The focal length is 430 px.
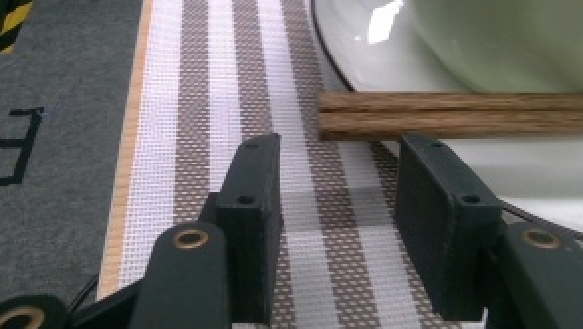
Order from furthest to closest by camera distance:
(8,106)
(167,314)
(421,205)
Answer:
(8,106), (421,205), (167,314)

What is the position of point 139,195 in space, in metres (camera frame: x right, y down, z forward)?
(-0.049, 0.010, 0.139)

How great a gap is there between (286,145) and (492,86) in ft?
0.239

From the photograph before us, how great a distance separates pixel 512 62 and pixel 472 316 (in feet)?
0.265

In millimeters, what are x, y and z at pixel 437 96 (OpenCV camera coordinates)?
(37, -17, 108)

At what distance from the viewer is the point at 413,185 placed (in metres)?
0.089

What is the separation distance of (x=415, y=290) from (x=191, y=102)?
0.336 ft

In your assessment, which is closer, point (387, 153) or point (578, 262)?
point (578, 262)

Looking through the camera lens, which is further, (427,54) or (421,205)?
(427,54)

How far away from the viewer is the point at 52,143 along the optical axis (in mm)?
914

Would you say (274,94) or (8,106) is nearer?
(274,94)

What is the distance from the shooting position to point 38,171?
874 millimetres

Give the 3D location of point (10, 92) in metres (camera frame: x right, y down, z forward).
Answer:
(-0.651, -0.168, 0.992)

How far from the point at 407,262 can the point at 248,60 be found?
4.00 inches

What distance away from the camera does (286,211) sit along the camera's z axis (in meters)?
0.138

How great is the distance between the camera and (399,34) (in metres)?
0.176

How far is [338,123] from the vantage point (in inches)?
3.81

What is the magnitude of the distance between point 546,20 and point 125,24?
3.985ft

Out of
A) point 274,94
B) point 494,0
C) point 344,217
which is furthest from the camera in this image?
point 274,94

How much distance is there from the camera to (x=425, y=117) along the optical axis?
4.04 inches

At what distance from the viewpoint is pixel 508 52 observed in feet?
0.399

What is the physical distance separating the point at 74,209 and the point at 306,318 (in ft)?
2.711

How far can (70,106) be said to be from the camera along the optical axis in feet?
3.202
